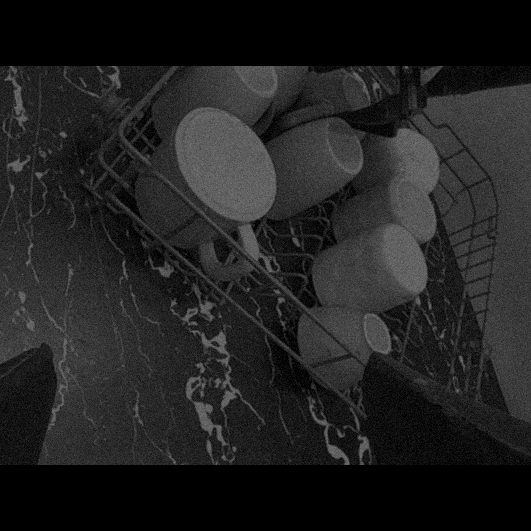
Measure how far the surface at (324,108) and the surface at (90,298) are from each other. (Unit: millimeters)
That's roughly 310 millimeters.
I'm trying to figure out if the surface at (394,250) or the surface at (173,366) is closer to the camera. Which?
The surface at (173,366), by the look of it.
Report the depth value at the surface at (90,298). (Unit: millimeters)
I'd say 410 millimeters.
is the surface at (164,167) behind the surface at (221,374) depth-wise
no
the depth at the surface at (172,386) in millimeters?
Somewhere near 432 millimeters.
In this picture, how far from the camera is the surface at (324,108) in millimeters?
About 554 millimeters.
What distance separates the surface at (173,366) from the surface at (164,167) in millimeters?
Roughly 166 millimeters.
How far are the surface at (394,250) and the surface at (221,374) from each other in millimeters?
They're about 207 millimeters apart.
